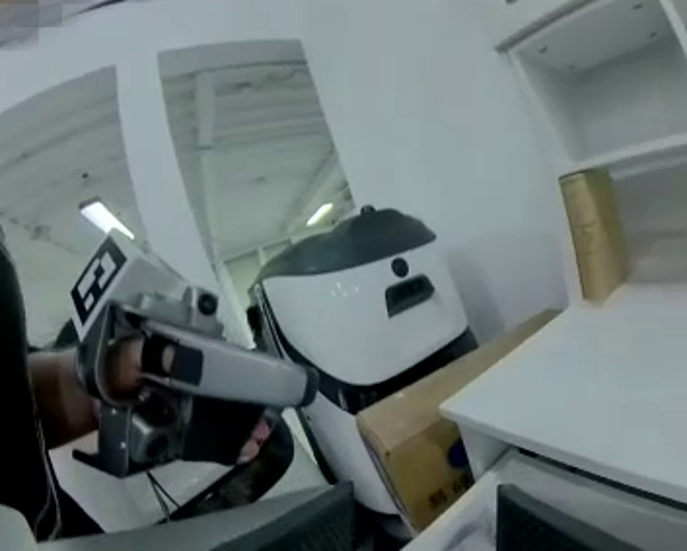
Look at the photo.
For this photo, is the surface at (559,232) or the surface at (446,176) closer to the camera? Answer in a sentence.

Of the surface at (559,232) and the surface at (446,176), nearest the camera position is the surface at (559,232).

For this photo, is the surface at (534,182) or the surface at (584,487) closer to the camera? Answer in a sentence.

Of the surface at (534,182) and the surface at (584,487), nearest the camera position is the surface at (584,487).

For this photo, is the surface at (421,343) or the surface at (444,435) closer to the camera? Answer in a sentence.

Of the surface at (421,343) and the surface at (444,435), nearest the camera position is the surface at (444,435).

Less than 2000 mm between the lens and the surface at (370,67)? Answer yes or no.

Yes

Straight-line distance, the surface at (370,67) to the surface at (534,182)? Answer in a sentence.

The distance from the surface at (370,67) to the surface at (534,182) is 907 mm.

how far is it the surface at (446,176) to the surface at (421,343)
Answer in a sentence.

The estimated distance from the surface at (421,343) to the surface at (446,176) is 620 mm.

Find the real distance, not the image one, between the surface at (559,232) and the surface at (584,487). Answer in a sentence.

In the real scene, the surface at (559,232) and the surface at (584,487) are separated by 437 mm, point to point.

